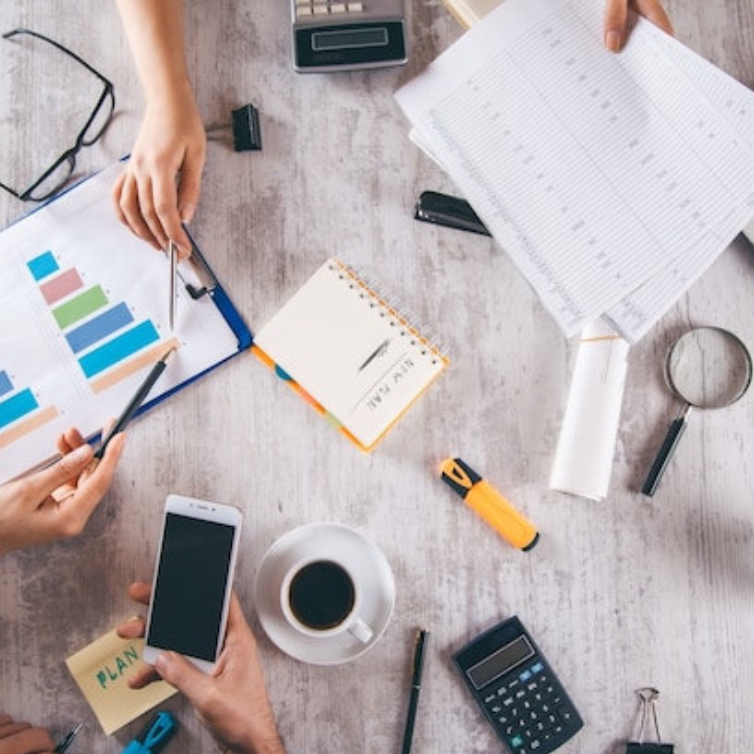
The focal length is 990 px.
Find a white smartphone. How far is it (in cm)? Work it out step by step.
Position in the image: (192, 579)
Edge pixels: (183, 653), (203, 500)
Apparent size = sqrt((203 - 183)**2 + (653 - 500)**2) = 154 px
Actual size ~ 13.3 cm
Distance = focal length * actual size / apparent size = 990 * 13.3 / 154 = 85.5 cm
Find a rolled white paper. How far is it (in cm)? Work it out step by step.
Position in the image: (592, 415)
Edge pixels: (577, 494), (605, 325)
Apparent size = sqrt((605 - 577)**2 + (494 - 325)**2) = 171 px
Actual size ~ 15.6 cm
Distance = focal length * actual size / apparent size = 990 * 15.6 / 171 = 90.3 cm
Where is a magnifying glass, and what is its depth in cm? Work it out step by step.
Position in the image: (701, 384)
Edge pixels: (642, 493), (729, 332)
Apparent size = sqrt((729 - 642)**2 + (493 - 332)**2) = 183 px
Actual size ~ 16.9 cm
Distance = focal length * actual size / apparent size = 990 * 16.9 / 183 = 91.4 cm
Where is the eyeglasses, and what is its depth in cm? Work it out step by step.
Position in the image: (69, 153)
Edge pixels: (10, 192), (98, 72)
Apparent size = sqrt((98 - 10)**2 + (192 - 72)**2) = 149 px
Actual size ~ 14.1 cm
Distance = focal length * actual size / apparent size = 990 * 14.1 / 149 = 93.7 cm
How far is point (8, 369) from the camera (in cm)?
91.3
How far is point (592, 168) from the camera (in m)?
0.870
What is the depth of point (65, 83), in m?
0.947
